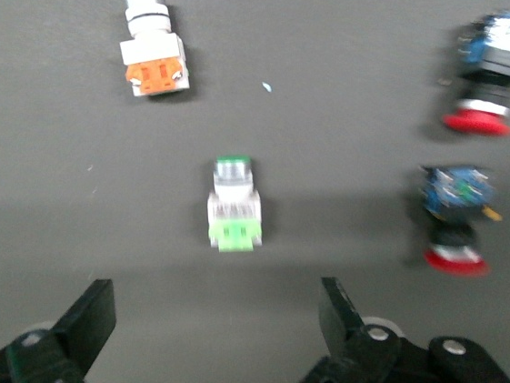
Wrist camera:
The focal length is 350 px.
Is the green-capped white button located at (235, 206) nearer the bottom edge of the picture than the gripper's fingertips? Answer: No.
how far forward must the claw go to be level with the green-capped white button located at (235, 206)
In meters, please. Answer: Approx. 0.080 meters.
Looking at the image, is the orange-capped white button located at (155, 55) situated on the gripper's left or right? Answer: Should be left.
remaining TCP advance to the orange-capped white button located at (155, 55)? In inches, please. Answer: Estimated 2.8 inches.
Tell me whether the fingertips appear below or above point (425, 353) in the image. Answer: The fingertips appear above point (425, 353) in the image.
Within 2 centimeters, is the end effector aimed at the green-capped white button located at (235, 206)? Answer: no
